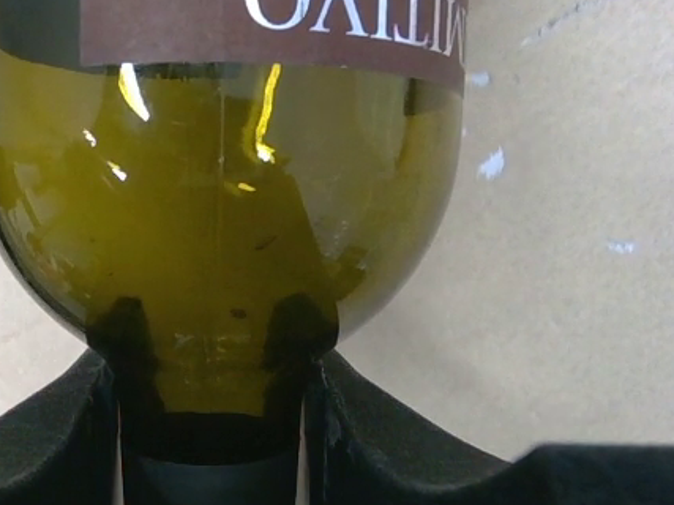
depth of point (239, 235) ... 9.8 centimetres.
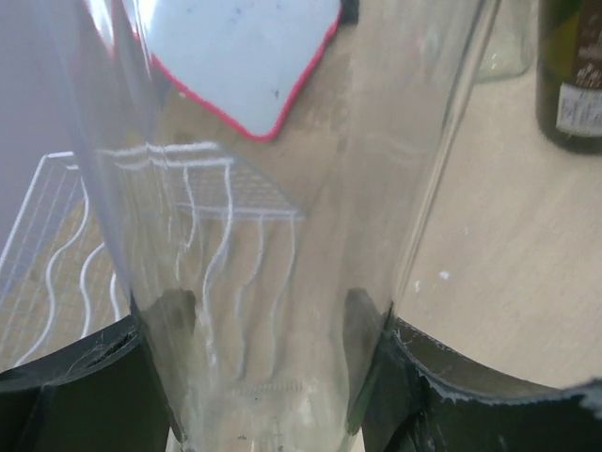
depth of point (402, 380) ... 7.6 centimetres.
